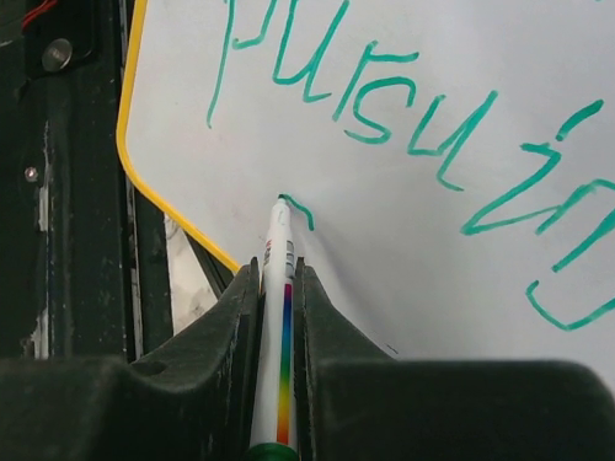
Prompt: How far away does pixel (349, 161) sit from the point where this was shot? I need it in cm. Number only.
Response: 18.8

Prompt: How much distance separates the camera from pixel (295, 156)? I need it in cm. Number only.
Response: 20.1

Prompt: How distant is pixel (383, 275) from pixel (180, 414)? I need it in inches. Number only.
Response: 6.2

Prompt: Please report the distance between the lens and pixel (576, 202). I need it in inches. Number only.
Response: 5.9

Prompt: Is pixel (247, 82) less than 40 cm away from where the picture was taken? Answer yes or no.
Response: yes

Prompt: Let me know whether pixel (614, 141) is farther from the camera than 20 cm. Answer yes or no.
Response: no

